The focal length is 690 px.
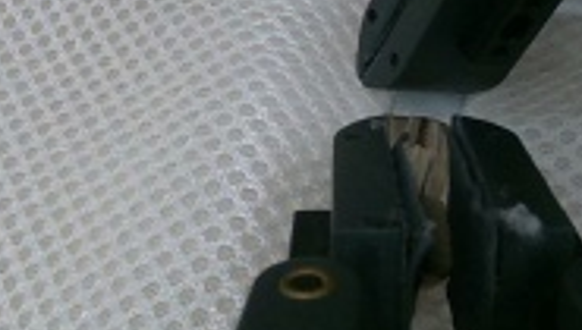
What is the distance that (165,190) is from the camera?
0.130m

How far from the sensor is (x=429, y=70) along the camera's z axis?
10.3 centimetres

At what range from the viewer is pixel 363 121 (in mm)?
119

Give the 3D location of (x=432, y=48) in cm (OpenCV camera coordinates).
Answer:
(2.4, -2.0, 11.2)

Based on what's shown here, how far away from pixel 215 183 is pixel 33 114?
0.039 meters

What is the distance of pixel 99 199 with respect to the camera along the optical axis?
0.130 m

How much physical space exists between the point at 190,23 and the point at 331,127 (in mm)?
38

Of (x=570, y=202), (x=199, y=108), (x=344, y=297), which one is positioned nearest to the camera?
(x=344, y=297)

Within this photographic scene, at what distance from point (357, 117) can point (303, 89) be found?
0.040ft

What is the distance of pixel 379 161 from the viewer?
8.8cm

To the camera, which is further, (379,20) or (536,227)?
(379,20)

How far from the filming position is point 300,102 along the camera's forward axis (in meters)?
0.132

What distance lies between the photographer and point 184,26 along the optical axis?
143 millimetres

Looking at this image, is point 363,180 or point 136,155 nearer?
point 363,180

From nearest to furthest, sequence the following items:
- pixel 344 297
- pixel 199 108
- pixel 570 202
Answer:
1. pixel 344 297
2. pixel 570 202
3. pixel 199 108

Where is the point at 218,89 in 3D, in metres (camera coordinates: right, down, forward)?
(-0.014, -0.015, 0.136)

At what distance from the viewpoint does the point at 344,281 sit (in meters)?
0.069

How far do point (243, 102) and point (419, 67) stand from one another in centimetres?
4.1

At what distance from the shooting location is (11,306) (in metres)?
0.124

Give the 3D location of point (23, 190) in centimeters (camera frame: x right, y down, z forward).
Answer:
(-4.9, 0.4, 13.2)

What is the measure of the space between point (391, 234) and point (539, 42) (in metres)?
0.076

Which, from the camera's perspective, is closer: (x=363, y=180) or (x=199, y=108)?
(x=363, y=180)
